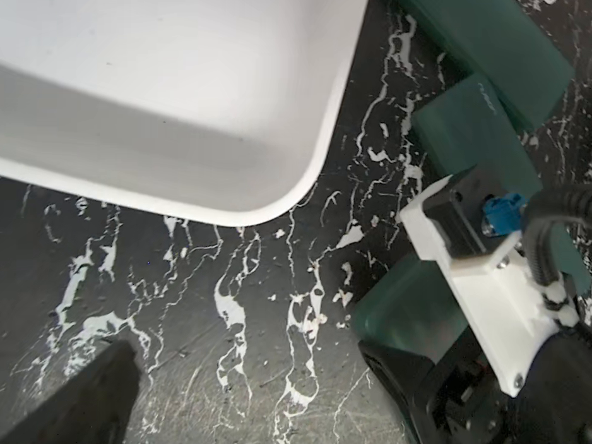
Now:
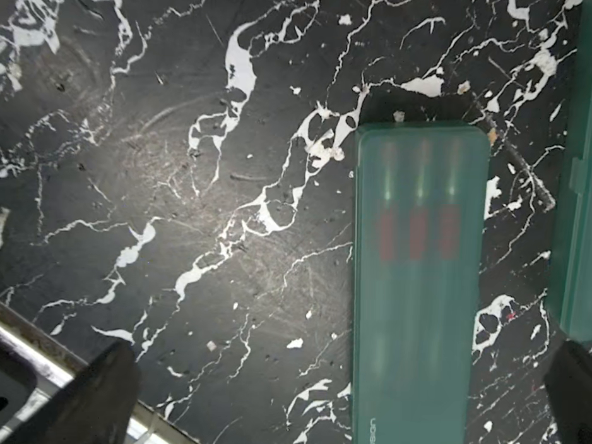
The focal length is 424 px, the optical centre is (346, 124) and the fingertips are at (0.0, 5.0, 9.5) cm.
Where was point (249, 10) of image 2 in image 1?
[218, 269]
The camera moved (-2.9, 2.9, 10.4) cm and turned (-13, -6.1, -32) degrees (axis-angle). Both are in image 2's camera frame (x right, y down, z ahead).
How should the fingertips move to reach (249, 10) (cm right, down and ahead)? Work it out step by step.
Match in image 1: (218, 269)
Lens distortion: small, but non-square pixels can throw off triangulation
Estimated depth ≈ 20.9 cm
Right of the camera ≈ -4.8 cm
Down from the camera ≈ -5.3 cm
Offset = (right, down, depth) − fingertips = (-4.8, -5.3, 20.9) − (0.0, 5.0, 9.5) = (-4.8, -10.3, 11.4) cm
Between the fingers? no
